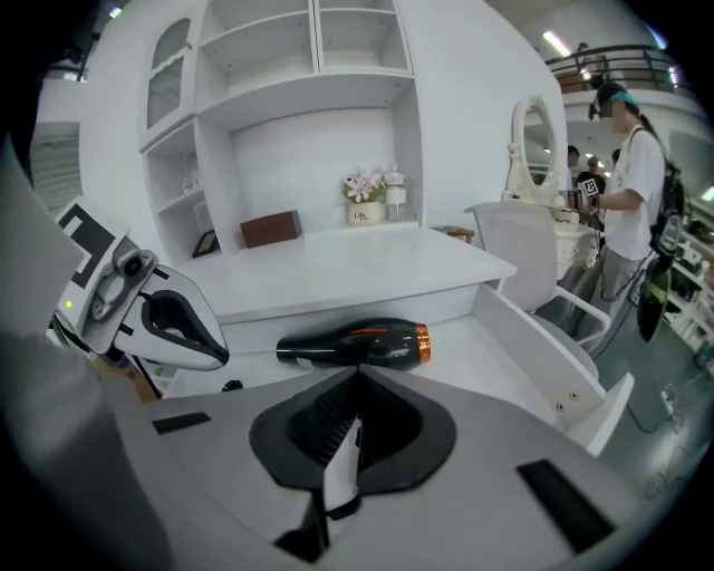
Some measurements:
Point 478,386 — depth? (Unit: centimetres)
19.6 centimetres

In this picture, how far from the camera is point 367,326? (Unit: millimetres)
221 millimetres

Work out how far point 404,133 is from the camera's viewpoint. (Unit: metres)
0.490 metres

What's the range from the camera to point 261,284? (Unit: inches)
10.9 inches

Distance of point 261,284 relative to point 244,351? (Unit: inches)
5.6 inches

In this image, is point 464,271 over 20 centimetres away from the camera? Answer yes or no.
yes

